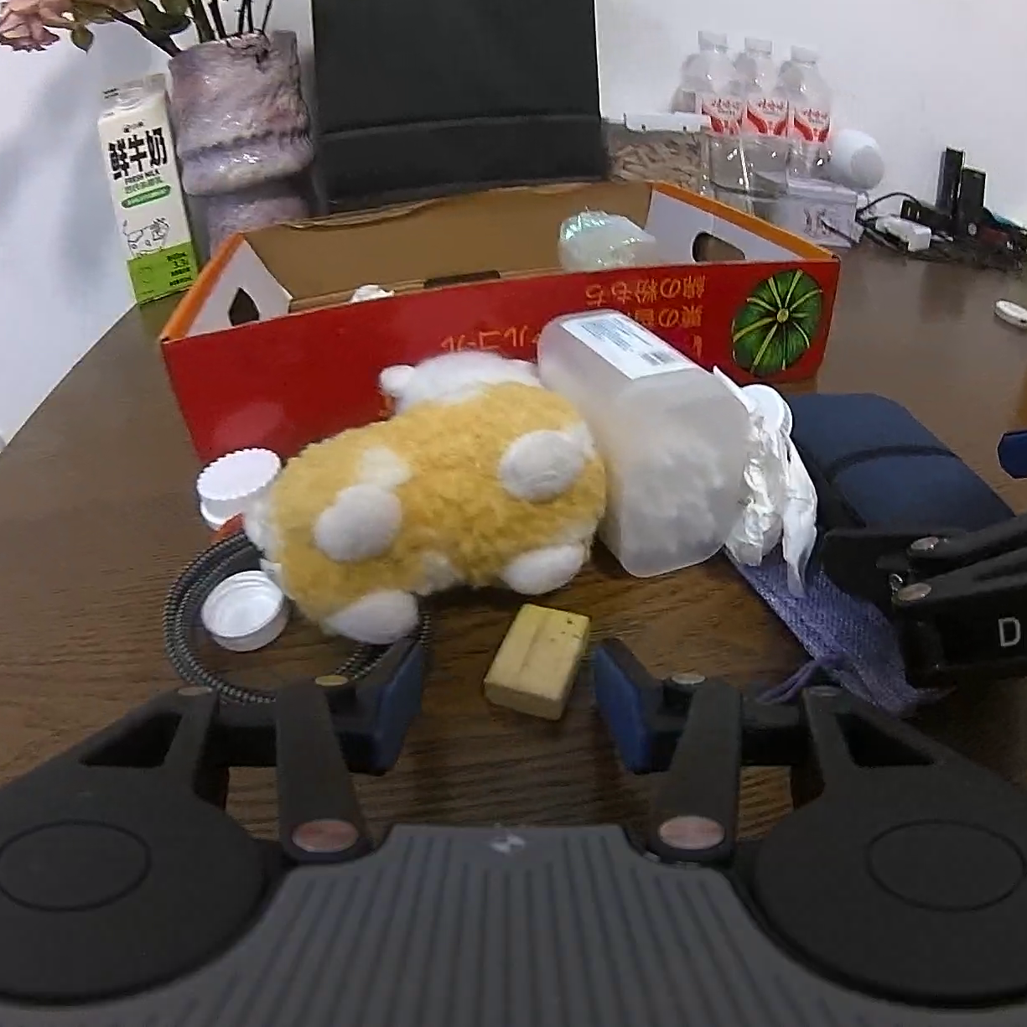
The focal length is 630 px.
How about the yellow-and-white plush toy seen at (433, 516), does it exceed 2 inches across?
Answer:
yes
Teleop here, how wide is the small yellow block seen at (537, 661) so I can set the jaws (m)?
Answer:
My estimate is 0.023 metres.
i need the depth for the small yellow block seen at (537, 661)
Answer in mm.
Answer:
About 169 millimetres.
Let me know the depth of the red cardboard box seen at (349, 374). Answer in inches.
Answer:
10.0 inches or so.
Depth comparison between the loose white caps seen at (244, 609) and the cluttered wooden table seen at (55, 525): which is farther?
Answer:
The farther one is the cluttered wooden table.
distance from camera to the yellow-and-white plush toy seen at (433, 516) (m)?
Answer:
The yellow-and-white plush toy seen at (433, 516) sits about 0.163 metres away.
